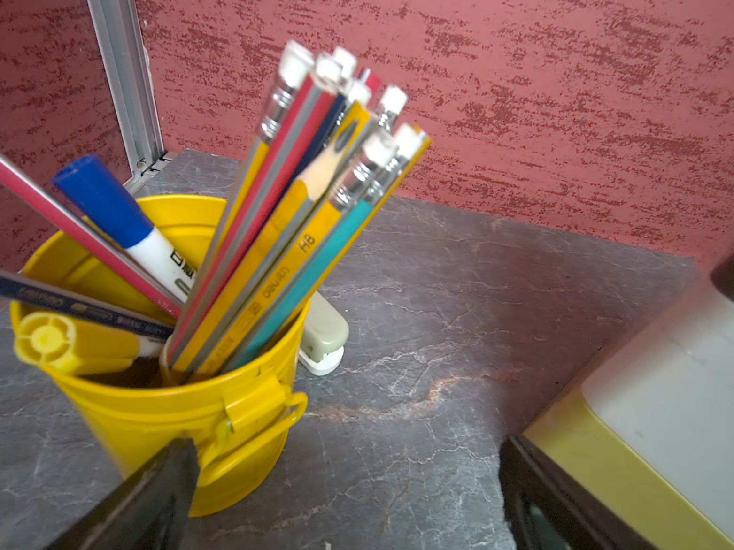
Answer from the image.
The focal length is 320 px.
Can you tell how much farther the camera is from point (503,538) than from point (694,301)?
5.5 centimetres.
Range to point (484,27)?
34.5 centimetres.
What depth does the camera see point (101,281) at?
12.8 centimetres.
Point (452,34) is how far from the camera?
34.8 centimetres.
Point (0,325) is how far from the camera?
19.0 centimetres.
Looking at this photo, what's the depth of point (63,175)?
10.0 centimetres.
